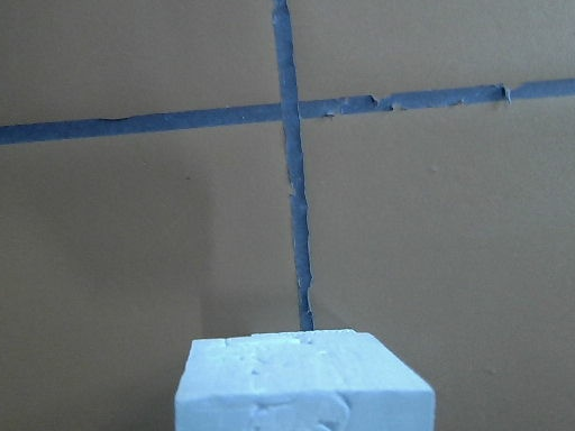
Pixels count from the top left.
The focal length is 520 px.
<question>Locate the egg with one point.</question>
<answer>egg not found</answer>
